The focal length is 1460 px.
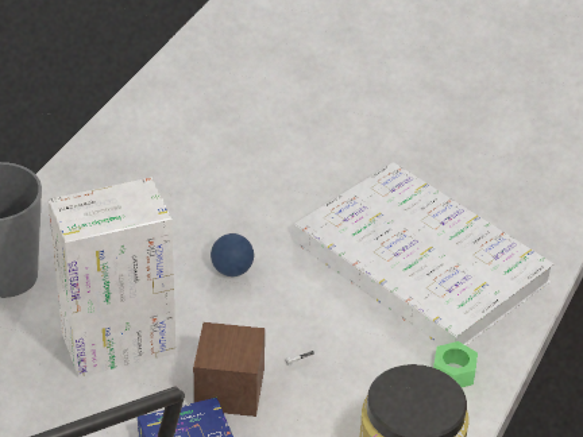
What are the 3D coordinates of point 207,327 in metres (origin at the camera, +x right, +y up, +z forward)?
(-0.076, -0.098, 1.310)

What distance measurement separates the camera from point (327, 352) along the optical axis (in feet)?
4.491

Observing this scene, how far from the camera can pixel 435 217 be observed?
1.482 metres

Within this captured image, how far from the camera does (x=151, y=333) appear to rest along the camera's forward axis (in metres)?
1.333

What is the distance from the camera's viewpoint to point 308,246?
146.8 cm

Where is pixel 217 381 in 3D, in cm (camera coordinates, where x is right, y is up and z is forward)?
(-6.5, -14.3, 128.0)

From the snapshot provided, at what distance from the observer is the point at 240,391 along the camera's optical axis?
1286 mm

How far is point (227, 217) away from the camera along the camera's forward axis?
1510mm

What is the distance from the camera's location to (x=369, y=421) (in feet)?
3.891

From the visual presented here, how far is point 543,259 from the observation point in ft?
4.723

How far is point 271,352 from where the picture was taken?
1.366 m
